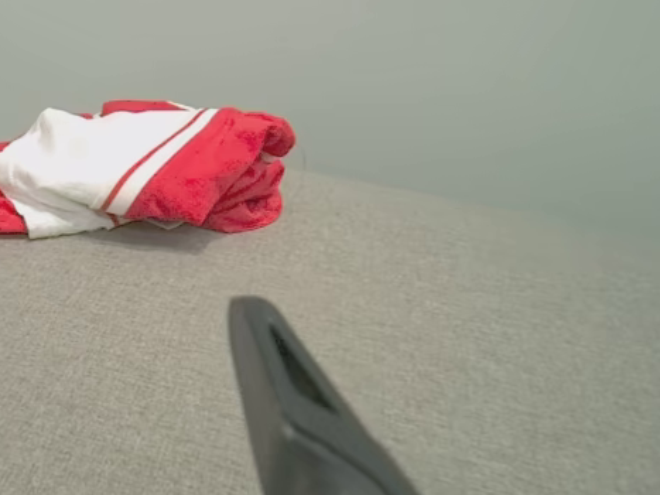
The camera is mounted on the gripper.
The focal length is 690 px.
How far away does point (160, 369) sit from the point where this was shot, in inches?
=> Point (160, 369) sits about 11.4 inches away.
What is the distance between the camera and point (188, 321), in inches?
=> The depth is 12.6 inches.
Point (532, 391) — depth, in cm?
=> Estimated at 32.6 centimeters.
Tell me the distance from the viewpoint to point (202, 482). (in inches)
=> 9.6 inches from the camera.
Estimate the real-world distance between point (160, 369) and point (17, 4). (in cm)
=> About 66.4 centimeters, straight-line.
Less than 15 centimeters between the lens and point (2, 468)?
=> no
